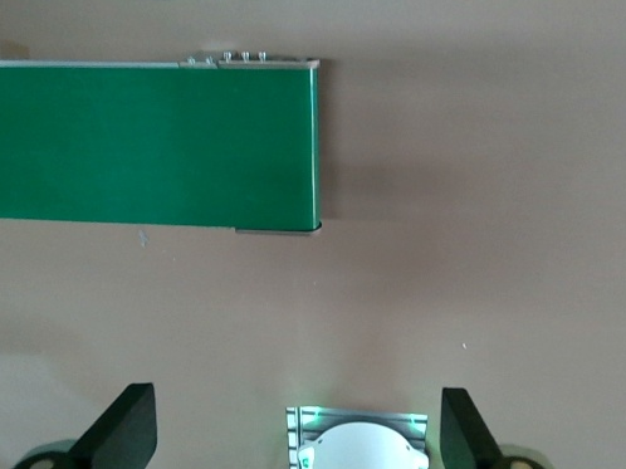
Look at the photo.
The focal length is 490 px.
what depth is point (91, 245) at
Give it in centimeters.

Roughly 59.2 cm from the viewpoint.

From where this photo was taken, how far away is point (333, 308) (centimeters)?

Close to 59.5 cm.

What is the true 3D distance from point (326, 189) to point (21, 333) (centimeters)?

Estimated: 48.0 cm.

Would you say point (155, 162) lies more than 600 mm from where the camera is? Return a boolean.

False

